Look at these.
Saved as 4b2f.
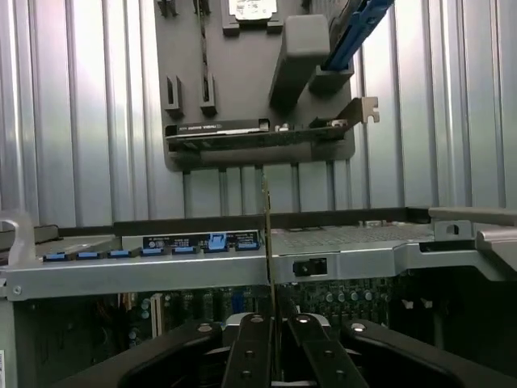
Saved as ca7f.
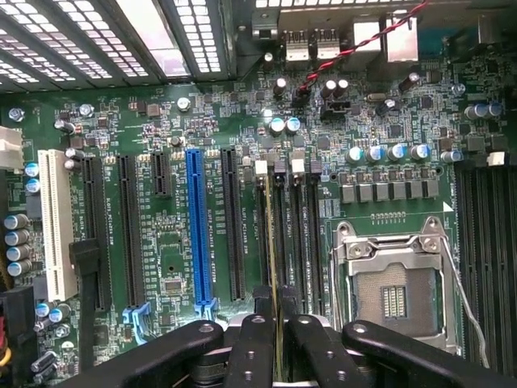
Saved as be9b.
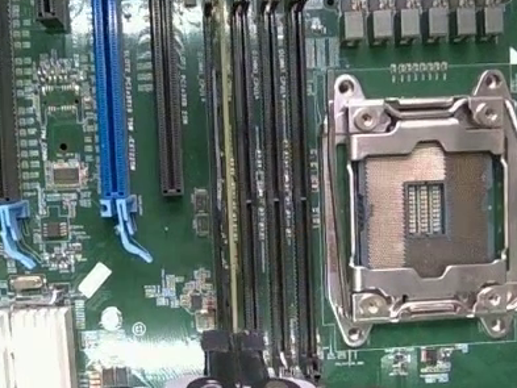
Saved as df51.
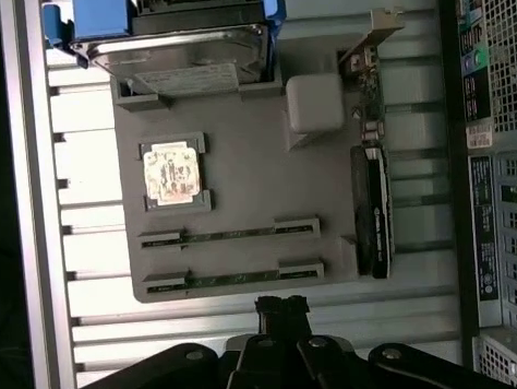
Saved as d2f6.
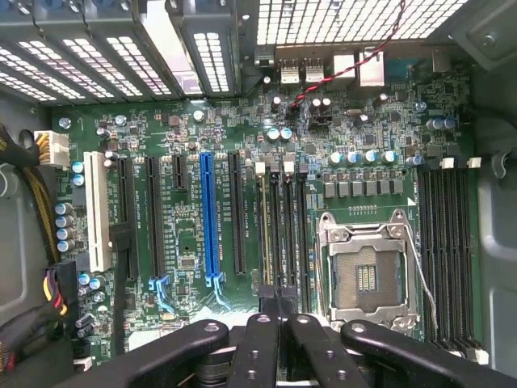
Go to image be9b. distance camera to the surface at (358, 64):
0.200 m.
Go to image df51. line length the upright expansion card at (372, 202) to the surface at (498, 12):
0.158 m.
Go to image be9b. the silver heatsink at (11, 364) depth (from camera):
0.179 m.
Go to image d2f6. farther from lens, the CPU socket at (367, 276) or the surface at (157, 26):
The CPU socket at (367, 276).
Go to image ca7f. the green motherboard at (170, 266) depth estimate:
0.194 m.
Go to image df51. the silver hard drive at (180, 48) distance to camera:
0.216 m.
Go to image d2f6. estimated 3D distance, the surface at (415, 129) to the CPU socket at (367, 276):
0.119 m.
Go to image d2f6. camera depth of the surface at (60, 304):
0.198 m.
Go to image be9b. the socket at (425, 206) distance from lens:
0.205 m.
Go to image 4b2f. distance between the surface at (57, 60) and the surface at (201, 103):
0.171 m.
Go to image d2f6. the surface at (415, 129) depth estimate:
0.246 m.
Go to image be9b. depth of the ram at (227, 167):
0.194 m.
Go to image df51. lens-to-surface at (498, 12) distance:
0.288 m.
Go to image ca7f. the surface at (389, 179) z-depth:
0.197 m.
